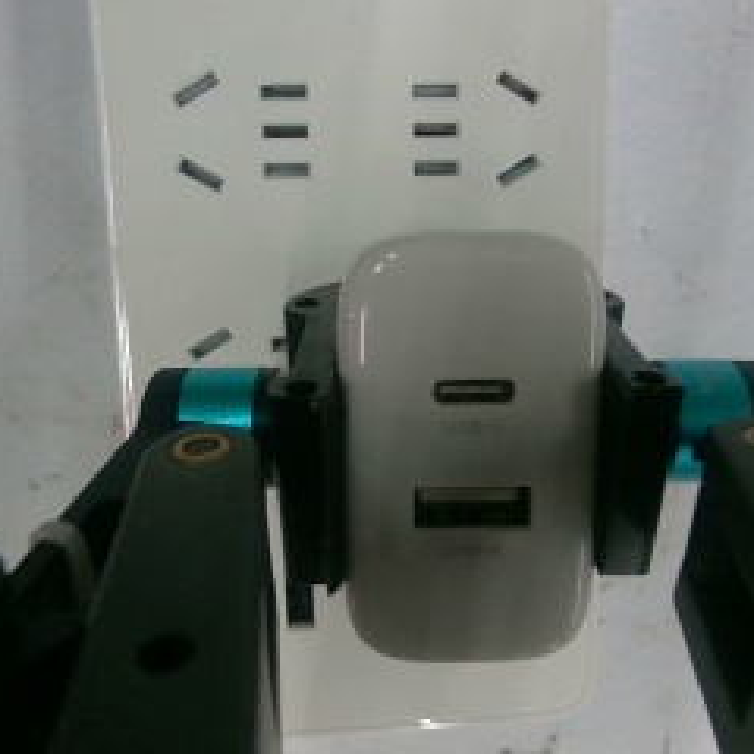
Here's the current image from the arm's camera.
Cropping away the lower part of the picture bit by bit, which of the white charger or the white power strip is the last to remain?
the white power strip
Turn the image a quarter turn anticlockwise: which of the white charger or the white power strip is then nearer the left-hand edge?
the white power strip
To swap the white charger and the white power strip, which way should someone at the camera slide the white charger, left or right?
left
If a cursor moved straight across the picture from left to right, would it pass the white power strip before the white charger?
yes
